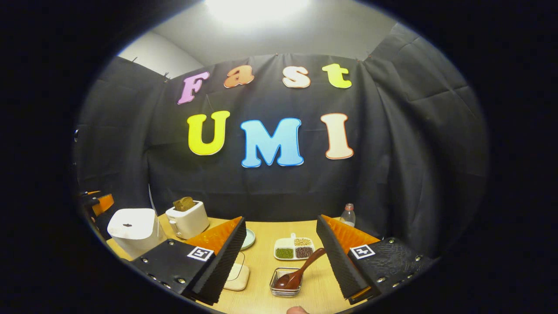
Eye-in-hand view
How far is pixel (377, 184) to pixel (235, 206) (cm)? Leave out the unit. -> 84.6
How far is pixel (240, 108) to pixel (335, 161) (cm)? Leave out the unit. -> 68.3
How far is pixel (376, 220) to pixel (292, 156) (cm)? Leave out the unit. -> 67.0
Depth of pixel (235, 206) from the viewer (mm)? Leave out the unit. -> 778
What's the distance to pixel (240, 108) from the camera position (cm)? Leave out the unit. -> 80.9
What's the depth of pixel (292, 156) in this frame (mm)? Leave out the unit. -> 779
